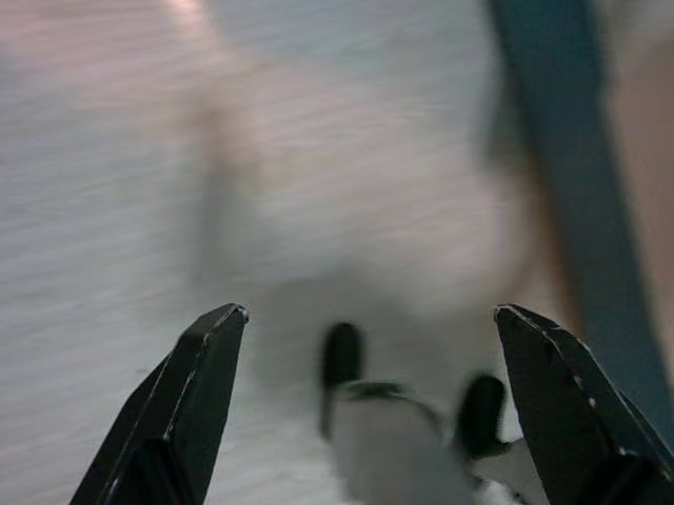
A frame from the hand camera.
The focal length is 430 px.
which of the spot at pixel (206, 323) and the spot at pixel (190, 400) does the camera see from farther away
spot at pixel (206, 323)

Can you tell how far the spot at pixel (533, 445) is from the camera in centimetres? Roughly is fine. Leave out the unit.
9

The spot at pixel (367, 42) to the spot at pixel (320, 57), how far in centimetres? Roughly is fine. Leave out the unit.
9

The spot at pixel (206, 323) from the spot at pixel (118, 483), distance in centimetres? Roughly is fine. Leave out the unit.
4

